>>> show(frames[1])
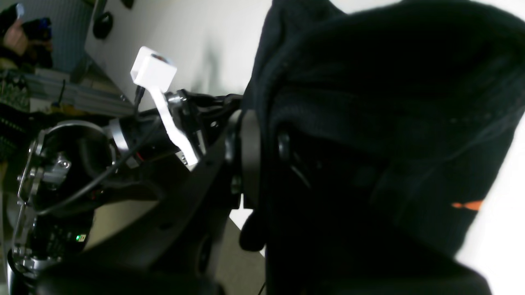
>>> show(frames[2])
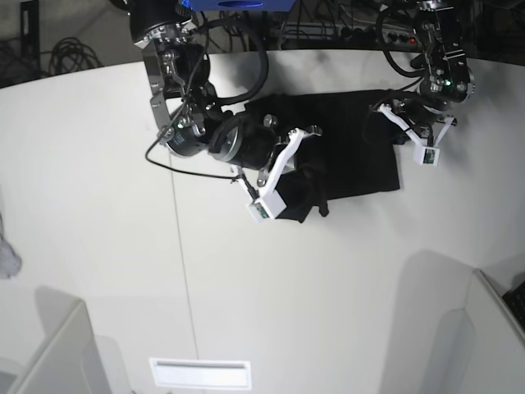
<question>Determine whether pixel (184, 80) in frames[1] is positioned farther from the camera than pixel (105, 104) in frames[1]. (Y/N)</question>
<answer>N</answer>
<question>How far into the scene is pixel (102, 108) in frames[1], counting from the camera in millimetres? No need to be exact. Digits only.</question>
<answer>786</answer>
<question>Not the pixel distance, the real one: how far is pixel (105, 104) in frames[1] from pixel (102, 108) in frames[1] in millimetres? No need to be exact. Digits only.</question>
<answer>17</answer>
